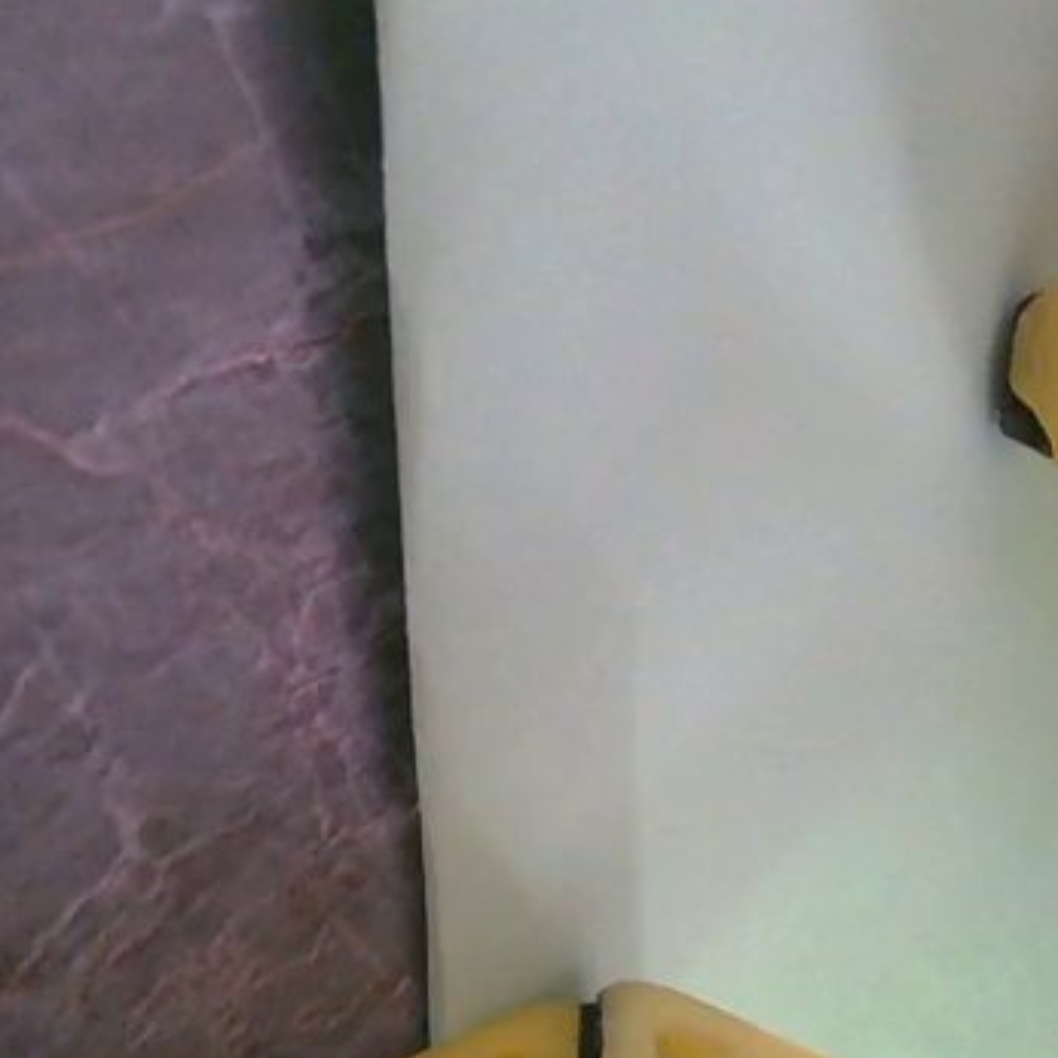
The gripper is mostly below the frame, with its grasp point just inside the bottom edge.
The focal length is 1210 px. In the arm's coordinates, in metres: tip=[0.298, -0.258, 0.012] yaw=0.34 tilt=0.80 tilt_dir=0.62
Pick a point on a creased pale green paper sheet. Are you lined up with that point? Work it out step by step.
Creased pale green paper sheet: at (778, 741)
Spot straight below the gripper: (594, 1042)
Error right in the image ≈ 0.022 m
Error up in the image ≈ 0.020 m
Image right, in the arm's axes = (cos(yaw), sin(yaw)) = (cos(0.34), sin(0.34)) = (0.943, 0.333)
Image up, in the arm's axes = (-sin(yaw), cos(yaw)) = (-0.333, 0.943)
Move = error right * image right + error up * image up = 0.022 * (0.943, 0.333) + 0.020 * (-0.333, 0.943) = (0.014, 0.026) m
New position = tip + move = (0.298, -0.258) + (0.014, 0.026) = (0.312, -0.232) m
Length of the move = sqrt(0.014^2 + 0.026^2) = 0.030 m
Lined up (within 0.02 m)? 0.030 >= 0.02, so no
